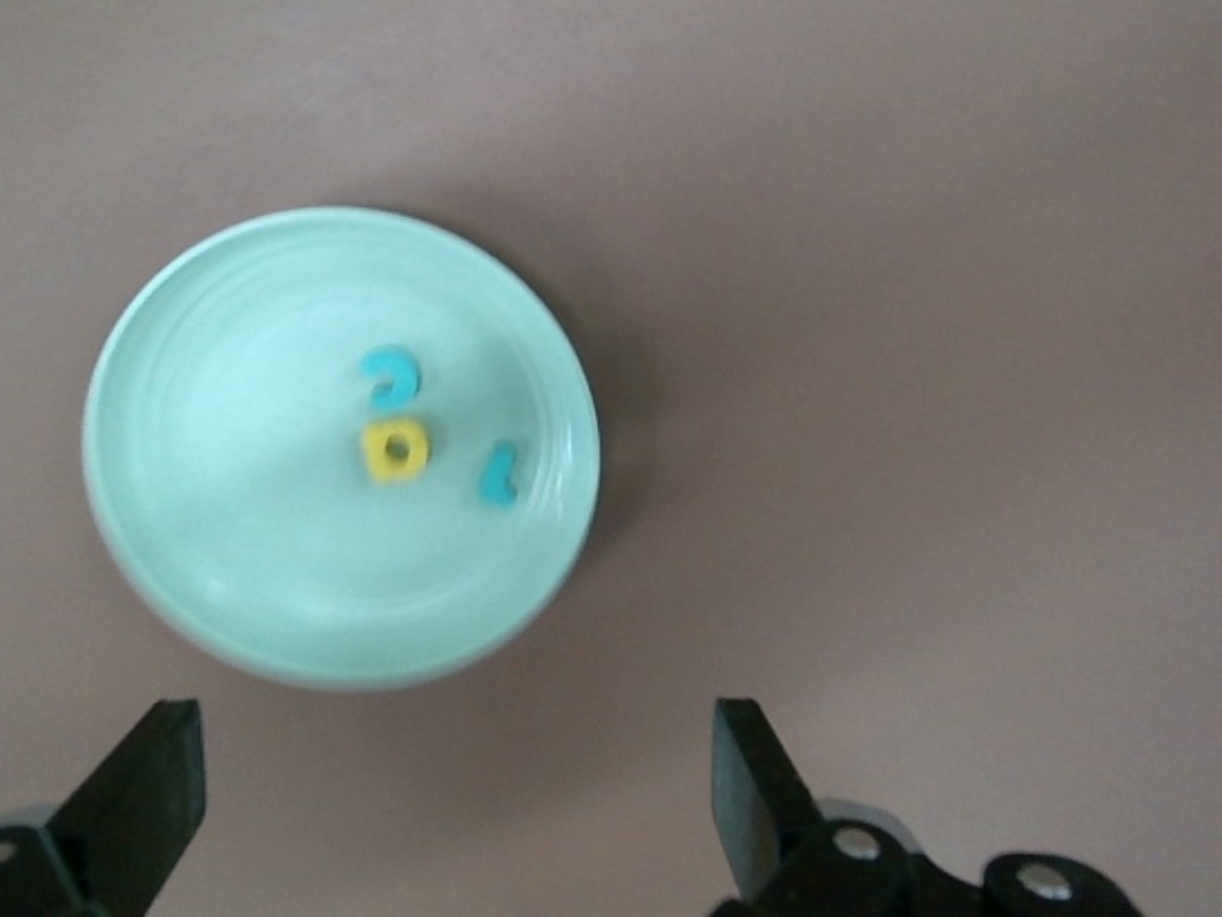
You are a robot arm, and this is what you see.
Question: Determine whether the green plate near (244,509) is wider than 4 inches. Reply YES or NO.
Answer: YES

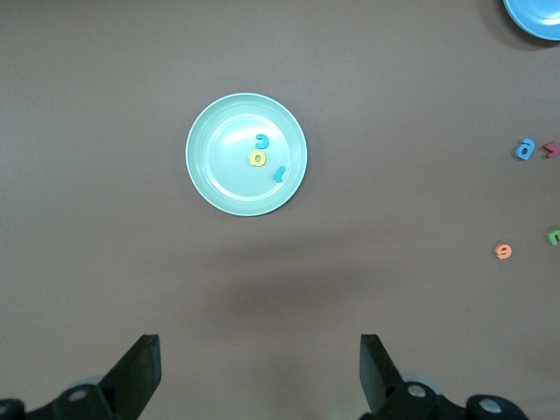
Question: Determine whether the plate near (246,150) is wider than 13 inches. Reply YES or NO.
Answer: NO

